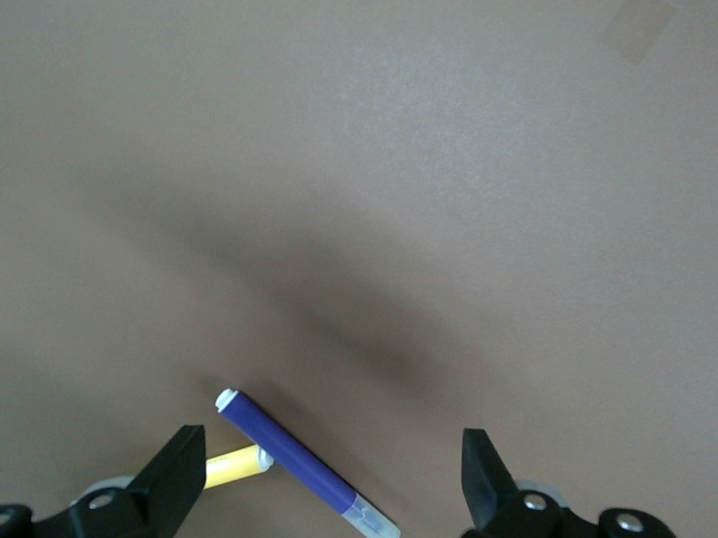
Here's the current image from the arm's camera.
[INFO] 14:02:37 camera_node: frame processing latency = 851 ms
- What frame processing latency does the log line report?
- 851 ms
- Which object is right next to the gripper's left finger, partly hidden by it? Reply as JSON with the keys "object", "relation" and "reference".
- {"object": "yellow marker", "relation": "next to", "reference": "left gripper finger"}
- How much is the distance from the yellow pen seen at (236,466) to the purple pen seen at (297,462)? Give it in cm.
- 3.6 cm
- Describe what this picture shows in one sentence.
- Two markers, one purple and one yellow, lie on a plain greyish-beige surface near the black fingers of a gripper, with soft shadows across the surface.
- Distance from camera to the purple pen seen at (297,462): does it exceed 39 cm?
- no
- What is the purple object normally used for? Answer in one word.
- Drawing
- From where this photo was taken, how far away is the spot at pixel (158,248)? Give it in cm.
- 23.7 cm
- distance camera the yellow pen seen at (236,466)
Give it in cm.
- 24.9 cm
